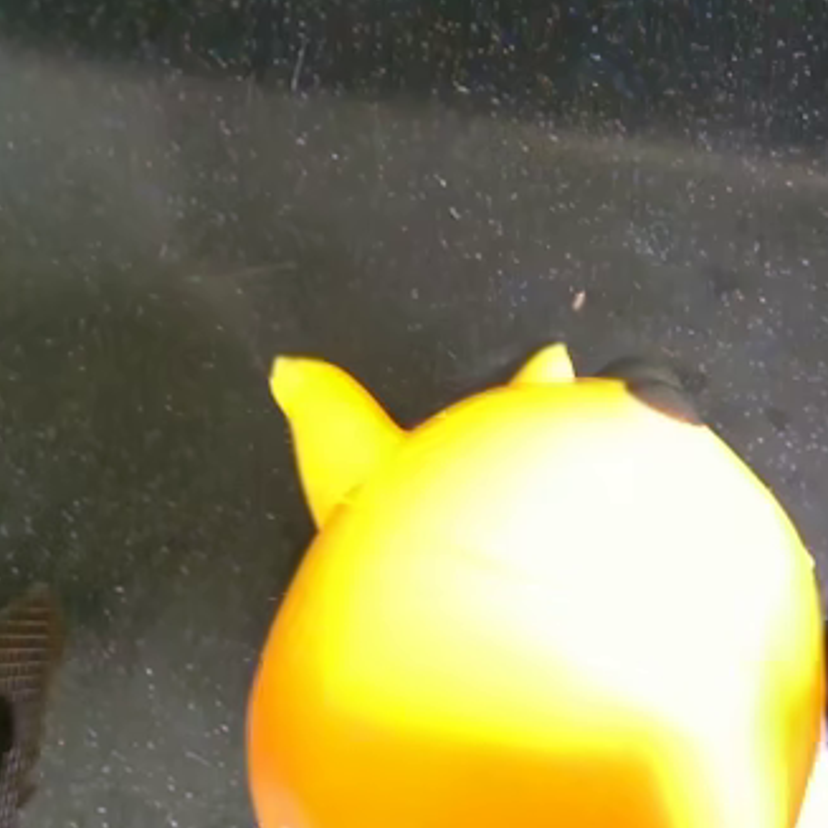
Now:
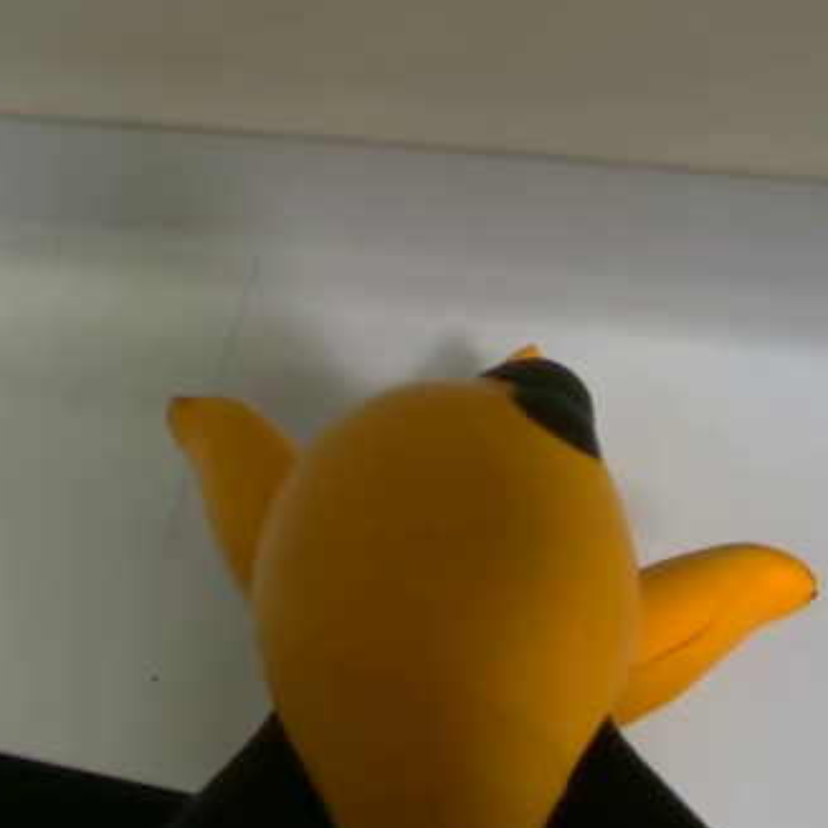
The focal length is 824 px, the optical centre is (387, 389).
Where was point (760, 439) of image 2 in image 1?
out of view
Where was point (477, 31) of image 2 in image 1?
out of view
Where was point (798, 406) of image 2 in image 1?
out of view
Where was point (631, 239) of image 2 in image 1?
out of view
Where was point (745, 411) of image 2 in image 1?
out of view
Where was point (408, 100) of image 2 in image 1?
out of view
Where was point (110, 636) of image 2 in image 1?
out of view
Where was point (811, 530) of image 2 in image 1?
out of view
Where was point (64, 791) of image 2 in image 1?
out of view
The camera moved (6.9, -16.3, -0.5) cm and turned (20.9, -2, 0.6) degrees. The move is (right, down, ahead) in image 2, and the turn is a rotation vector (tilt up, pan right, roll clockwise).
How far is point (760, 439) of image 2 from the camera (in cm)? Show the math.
Same point in image 1: out of view, so can't triangulate
Depth by eye ≈ 21.0 cm
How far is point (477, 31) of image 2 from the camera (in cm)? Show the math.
Same point in image 1: out of view, so can't triangulate
Depth by eye ≈ 22.6 cm
